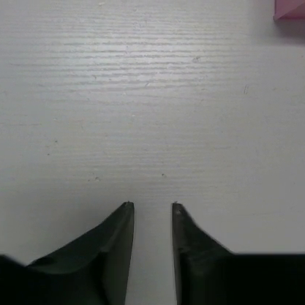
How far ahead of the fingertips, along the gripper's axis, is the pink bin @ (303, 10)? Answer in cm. 15.3 centimeters.
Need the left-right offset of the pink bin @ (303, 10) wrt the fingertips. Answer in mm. Right: 111 millimeters.
